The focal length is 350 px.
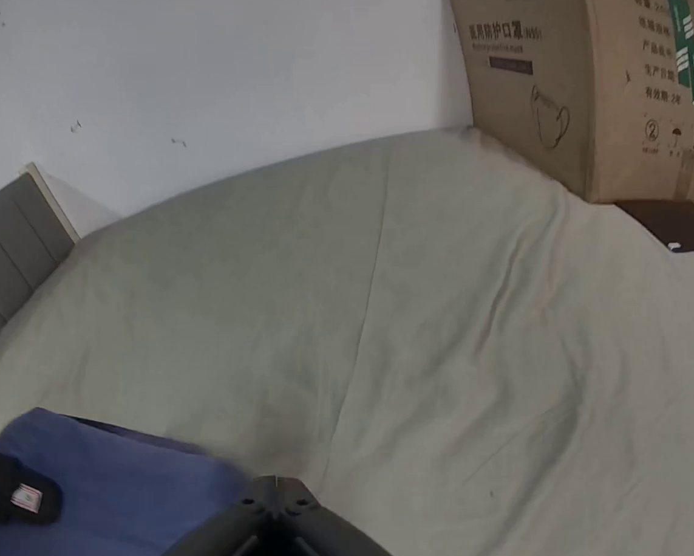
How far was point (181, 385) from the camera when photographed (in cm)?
34.8

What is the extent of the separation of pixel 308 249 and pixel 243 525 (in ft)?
1.58

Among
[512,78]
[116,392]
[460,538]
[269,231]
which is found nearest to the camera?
[460,538]

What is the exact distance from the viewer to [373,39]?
2.904 ft

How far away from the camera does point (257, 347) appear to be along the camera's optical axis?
380 mm

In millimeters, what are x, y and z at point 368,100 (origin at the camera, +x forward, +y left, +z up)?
(991, -87, 542)

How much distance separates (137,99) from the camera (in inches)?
35.06

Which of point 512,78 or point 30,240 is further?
point 30,240

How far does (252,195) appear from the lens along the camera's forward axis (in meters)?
0.82

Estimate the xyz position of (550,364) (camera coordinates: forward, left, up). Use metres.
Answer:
(0.294, -0.198, -0.072)

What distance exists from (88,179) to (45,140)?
0.24m

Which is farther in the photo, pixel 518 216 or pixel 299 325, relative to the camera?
pixel 518 216

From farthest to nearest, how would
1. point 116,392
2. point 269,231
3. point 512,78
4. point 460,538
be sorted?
point 512,78
point 269,231
point 116,392
point 460,538

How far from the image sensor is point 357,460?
0.825ft

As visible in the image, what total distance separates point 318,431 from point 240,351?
0.489ft

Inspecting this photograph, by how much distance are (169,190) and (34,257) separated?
54.4cm

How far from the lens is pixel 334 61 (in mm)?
916

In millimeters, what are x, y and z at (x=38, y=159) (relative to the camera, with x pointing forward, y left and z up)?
(910, 1115, 521)

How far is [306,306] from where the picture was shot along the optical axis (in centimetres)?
42.2

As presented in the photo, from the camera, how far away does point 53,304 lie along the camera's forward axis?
645mm

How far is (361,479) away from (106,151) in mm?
1263

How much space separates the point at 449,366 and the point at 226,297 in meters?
0.32

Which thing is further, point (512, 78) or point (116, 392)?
point (512, 78)
